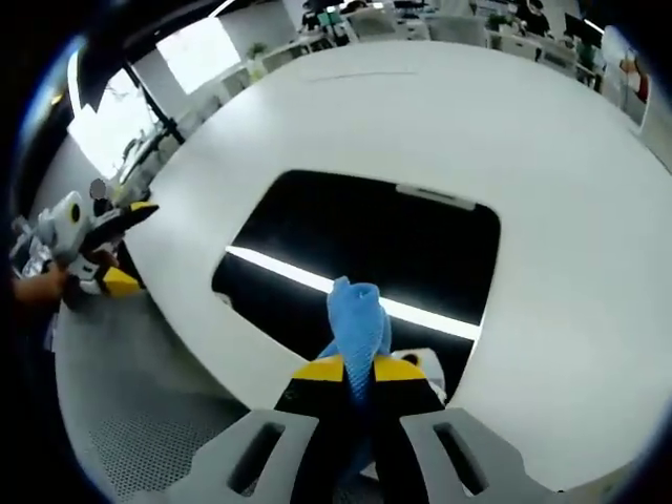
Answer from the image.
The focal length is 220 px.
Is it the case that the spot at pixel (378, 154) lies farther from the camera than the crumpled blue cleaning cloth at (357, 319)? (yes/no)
Yes.
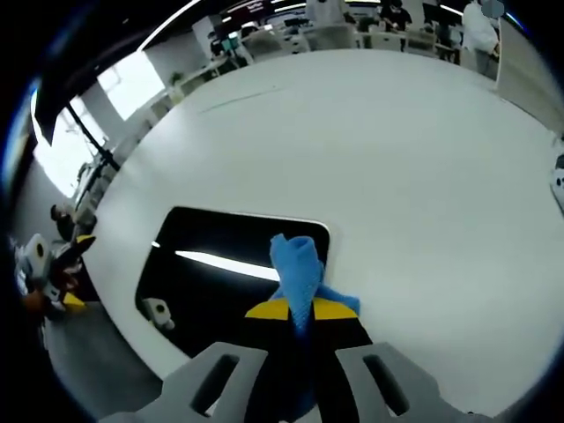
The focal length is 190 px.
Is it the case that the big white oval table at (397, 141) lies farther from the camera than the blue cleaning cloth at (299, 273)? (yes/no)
Yes.
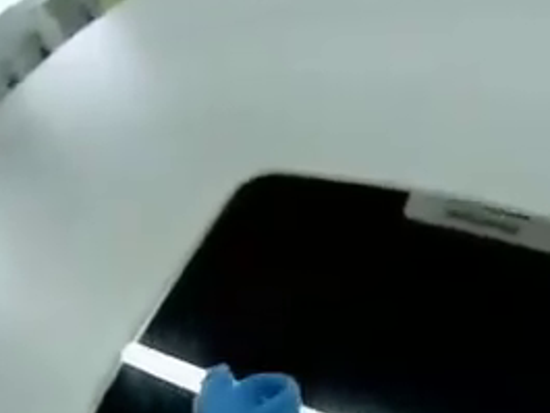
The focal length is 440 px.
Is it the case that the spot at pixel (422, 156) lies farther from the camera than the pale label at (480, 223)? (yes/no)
Yes.
